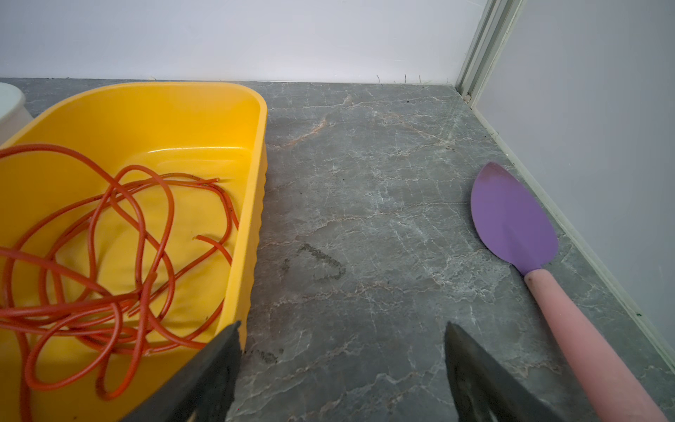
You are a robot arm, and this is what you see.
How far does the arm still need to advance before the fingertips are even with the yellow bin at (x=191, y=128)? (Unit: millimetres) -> Approx. 182 mm.
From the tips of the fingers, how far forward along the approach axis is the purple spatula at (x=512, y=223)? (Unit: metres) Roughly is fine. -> Roughly 0.12 m ahead of the tips.
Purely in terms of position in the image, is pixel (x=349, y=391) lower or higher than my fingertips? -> In the image, pixel (x=349, y=391) appears lower than the fingertips.
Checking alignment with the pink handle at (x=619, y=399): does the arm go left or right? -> The pink handle at (x=619, y=399)? right.
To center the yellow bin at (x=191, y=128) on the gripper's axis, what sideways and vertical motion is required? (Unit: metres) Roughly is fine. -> It's 0.15 m left and 0.04 m up.
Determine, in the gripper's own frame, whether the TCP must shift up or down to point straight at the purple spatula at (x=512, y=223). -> Move down.
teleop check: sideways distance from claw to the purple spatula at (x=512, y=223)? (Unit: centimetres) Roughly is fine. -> I'd say 15 cm right.
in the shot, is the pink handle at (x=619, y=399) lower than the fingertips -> Yes.
